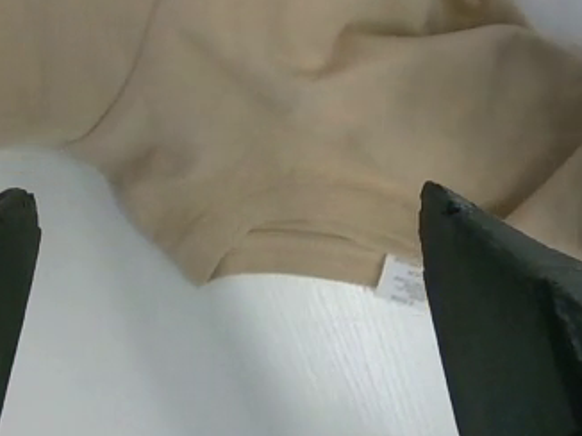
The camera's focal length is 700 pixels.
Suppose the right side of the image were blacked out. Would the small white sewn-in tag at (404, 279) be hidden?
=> yes
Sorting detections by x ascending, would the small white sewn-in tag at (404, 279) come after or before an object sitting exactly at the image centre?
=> after
